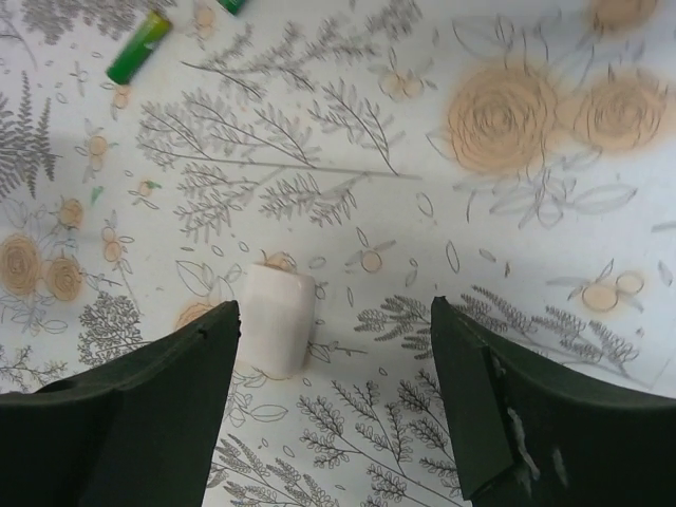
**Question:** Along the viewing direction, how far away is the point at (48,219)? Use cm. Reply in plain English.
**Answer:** 25.0 cm from the camera.

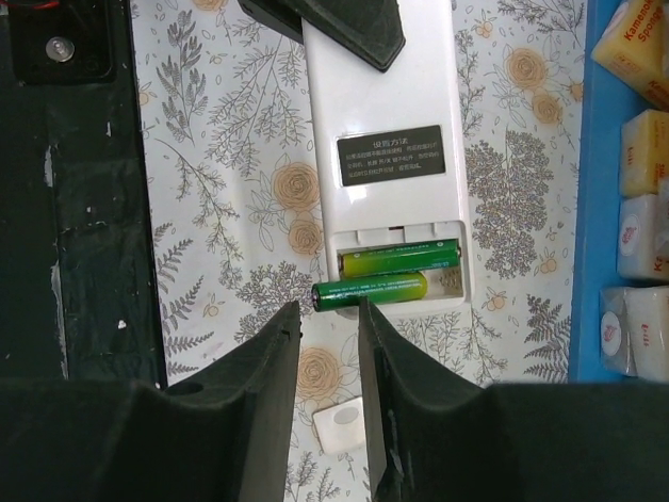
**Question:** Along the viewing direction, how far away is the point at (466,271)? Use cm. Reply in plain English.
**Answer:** 15.4 cm from the camera.

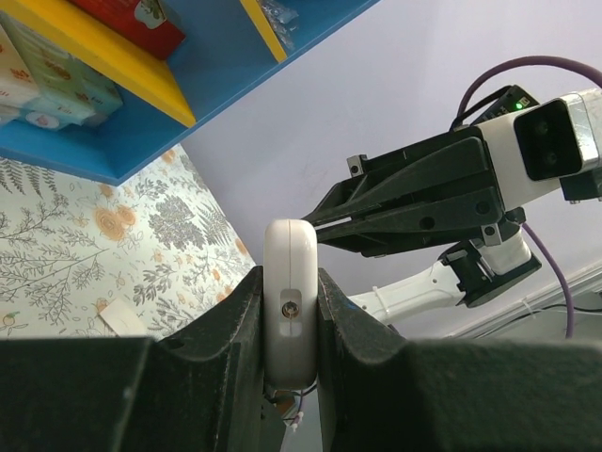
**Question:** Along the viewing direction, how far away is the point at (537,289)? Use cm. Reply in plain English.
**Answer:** 79.6 cm from the camera.

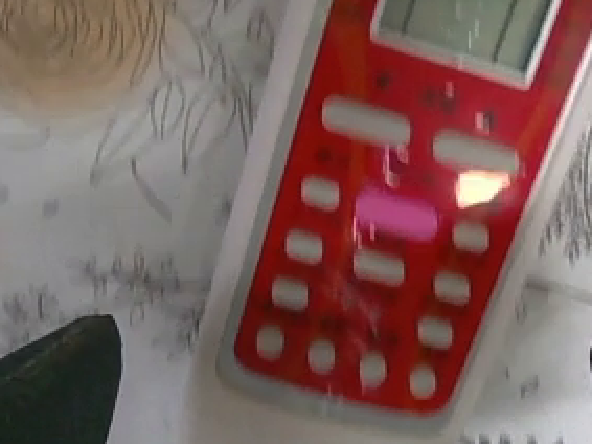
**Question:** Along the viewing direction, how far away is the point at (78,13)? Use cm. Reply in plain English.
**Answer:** 14.8 cm from the camera.

